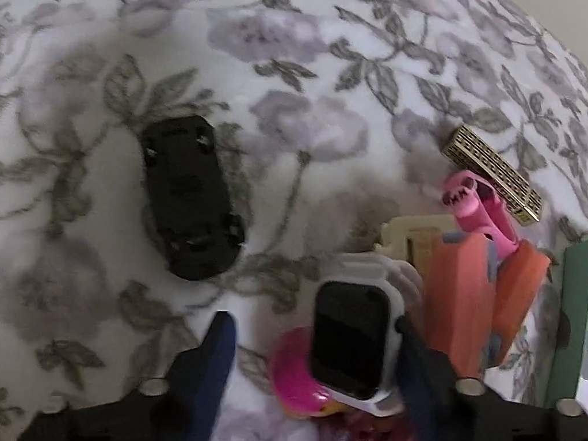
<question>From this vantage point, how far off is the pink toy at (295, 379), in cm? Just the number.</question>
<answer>12</answer>
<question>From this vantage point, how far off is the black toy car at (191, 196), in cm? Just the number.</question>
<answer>14</answer>
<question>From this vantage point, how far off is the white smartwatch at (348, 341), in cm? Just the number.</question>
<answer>11</answer>
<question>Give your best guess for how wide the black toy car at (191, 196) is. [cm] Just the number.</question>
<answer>4</answer>
